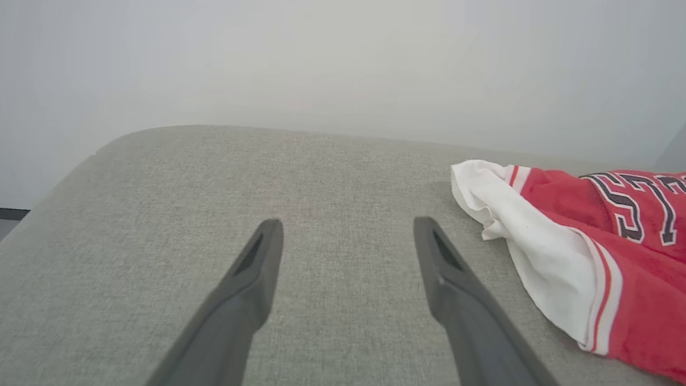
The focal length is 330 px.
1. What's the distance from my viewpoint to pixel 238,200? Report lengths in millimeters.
approx. 271 millimeters
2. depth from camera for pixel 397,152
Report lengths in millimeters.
approx. 364 millimeters
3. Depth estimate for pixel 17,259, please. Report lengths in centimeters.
approx. 22.7 centimeters
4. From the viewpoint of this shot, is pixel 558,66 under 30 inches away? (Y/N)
Y
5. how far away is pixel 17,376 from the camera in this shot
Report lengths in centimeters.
approx. 16.4 centimeters
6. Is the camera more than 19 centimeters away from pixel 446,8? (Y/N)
Y
